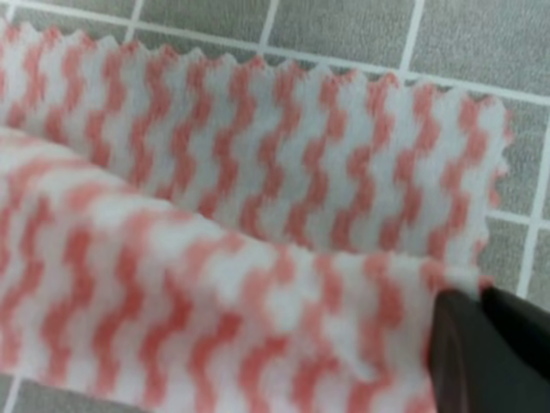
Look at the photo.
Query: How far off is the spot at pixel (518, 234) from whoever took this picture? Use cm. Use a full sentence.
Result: The spot at pixel (518, 234) has a depth from the camera of 15.6cm.
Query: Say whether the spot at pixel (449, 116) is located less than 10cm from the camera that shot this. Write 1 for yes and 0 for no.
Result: 0
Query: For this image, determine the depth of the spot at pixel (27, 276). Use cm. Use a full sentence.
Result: In camera coordinates, the spot at pixel (27, 276) has a depth of 16.1cm.
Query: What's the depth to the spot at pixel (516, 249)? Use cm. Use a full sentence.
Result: The camera is separated from the spot at pixel (516, 249) by 15.5cm.
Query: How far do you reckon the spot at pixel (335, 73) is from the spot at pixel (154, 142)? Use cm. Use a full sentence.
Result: The actual distance between the spot at pixel (335, 73) and the spot at pixel (154, 142) is close to 6.4cm.
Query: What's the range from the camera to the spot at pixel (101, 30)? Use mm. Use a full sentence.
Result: Along the camera's viewing axis, the spot at pixel (101, 30) is 187mm out.
